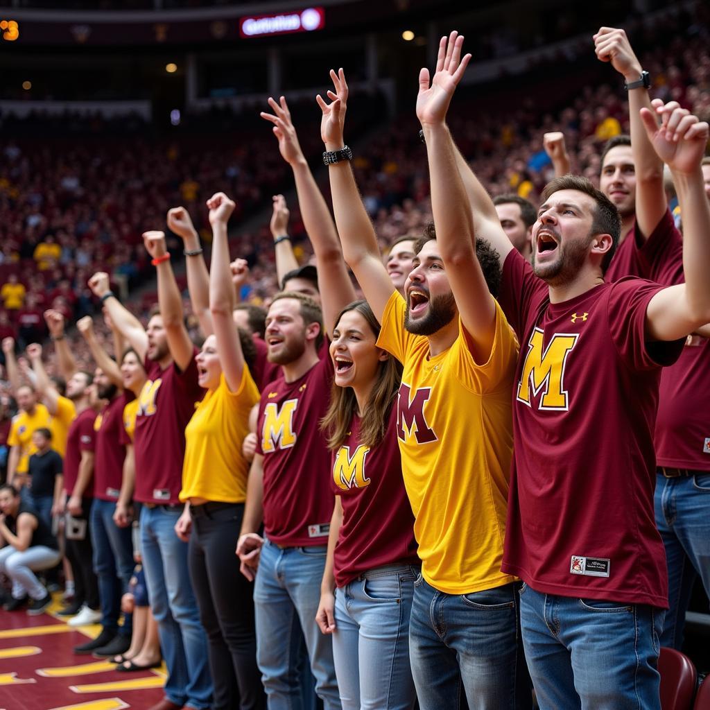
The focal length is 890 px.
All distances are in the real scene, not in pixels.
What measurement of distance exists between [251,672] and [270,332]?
1.58 m

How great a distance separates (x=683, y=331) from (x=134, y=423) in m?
3.91

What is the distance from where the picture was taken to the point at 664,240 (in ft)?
9.76

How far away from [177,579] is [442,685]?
233 centimetres

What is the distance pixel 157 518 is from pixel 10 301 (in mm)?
13072

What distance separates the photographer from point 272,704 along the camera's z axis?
3674mm

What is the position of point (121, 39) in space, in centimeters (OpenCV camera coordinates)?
(-626, -847, 2386)

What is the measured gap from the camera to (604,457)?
7.19ft

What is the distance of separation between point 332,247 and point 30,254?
1698 cm

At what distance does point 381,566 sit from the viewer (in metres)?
2.96

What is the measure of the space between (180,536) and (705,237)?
3168 millimetres

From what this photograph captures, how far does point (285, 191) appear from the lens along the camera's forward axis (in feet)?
70.5

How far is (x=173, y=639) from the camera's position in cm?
481

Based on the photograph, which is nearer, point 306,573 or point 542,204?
point 542,204

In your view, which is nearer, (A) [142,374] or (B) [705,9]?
(A) [142,374]

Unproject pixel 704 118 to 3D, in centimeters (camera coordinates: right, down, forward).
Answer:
(172, -116, 438)

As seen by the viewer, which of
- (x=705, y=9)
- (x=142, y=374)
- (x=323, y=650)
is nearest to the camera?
(x=323, y=650)

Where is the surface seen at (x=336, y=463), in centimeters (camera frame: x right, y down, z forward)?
(-6, 38, 314)

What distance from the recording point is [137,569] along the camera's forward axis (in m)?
5.59

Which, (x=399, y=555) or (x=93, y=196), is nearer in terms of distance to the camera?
(x=399, y=555)

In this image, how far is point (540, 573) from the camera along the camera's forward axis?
2240 mm

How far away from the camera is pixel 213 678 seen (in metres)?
4.32

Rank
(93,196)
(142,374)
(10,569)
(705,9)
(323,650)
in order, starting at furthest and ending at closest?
1. (93,196)
2. (705,9)
3. (10,569)
4. (142,374)
5. (323,650)
